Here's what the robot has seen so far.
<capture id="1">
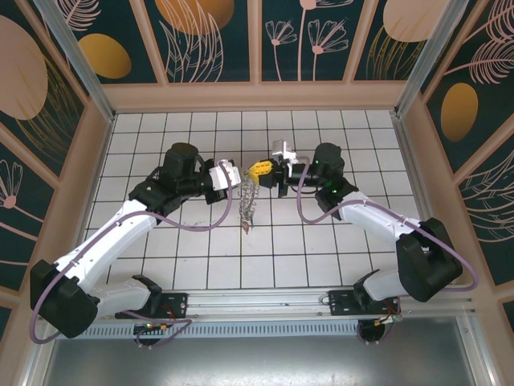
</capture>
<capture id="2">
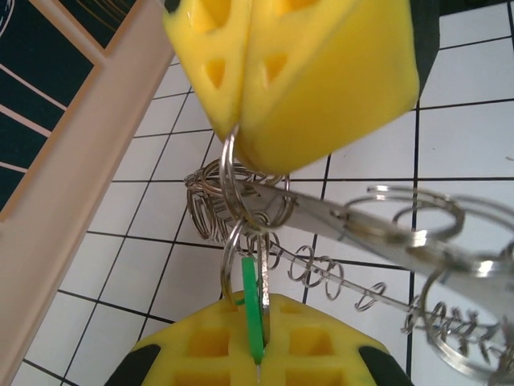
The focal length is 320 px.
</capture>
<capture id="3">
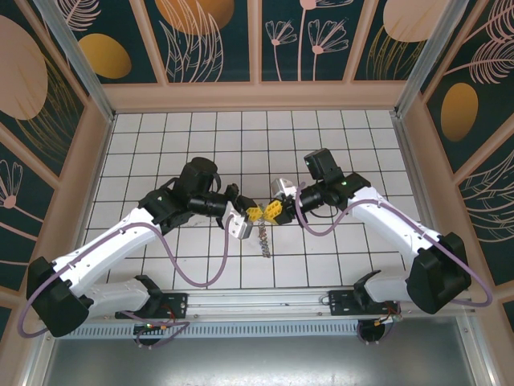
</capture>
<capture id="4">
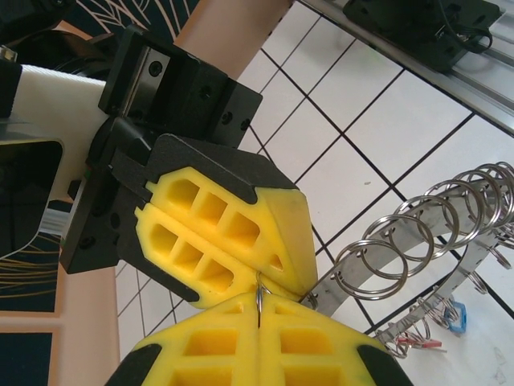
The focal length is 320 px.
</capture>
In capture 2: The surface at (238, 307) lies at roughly 82 mm from the camera.
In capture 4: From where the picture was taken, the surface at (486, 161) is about 273 mm away.
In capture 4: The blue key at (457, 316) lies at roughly 252 mm from the camera.
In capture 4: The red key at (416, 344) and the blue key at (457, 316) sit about 43 mm from each other.
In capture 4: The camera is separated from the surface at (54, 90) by 101 mm.
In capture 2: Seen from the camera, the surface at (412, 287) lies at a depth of 293 mm.
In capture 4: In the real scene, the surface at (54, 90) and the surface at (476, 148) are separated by 320 mm, point to point.
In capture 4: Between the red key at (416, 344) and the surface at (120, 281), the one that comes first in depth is the red key at (416, 344).
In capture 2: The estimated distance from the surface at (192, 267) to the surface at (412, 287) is 256 mm.
